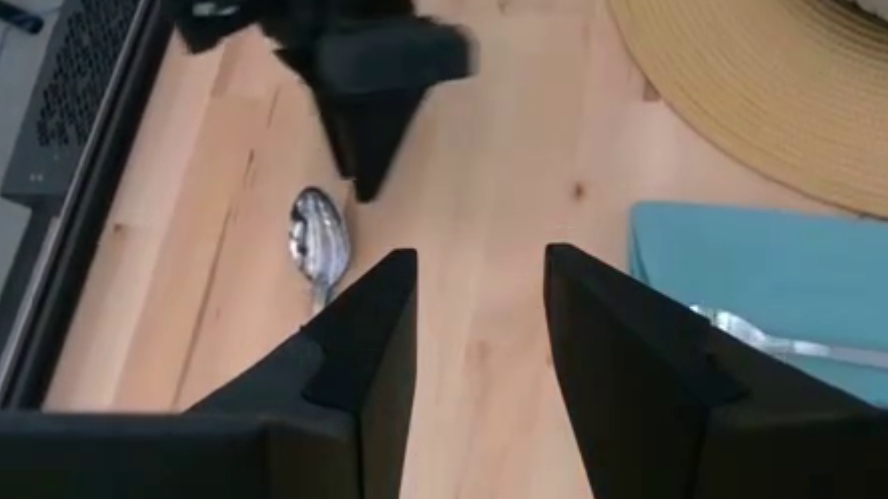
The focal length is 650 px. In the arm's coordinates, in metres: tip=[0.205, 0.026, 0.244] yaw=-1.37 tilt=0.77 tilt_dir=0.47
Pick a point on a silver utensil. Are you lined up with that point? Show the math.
Silver utensil: at (317, 225)
Where the gripper would land if lowered vertically: (567, 377)
Error right in the picture ≈ -0.138 m
Error up in the picture ≈ 0.089 m
Picture right, in the arm's axes = (cos(yaw), sin(yaw)) = (cos(-1.37), sin(-1.37)) = (0.199, -0.980)
Picture up, in the arm's axes = (-sin(yaw), cos(yaw)) = (0.980, 0.199)
Move = error right × picture right + error up × picture up = -0.138 × (0.199, -0.980) + 0.089 × (0.980, 0.199) = (0.060, 0.153) m
Target = tip + move = (0.205, 0.026) + (0.060, 0.153) = (0.265, 0.179) m
Length of the move = √(0.060² + 0.153²) = 0.164 m
Lined up (within 0.02 m)? 0.164 ≥ 0.02, so no
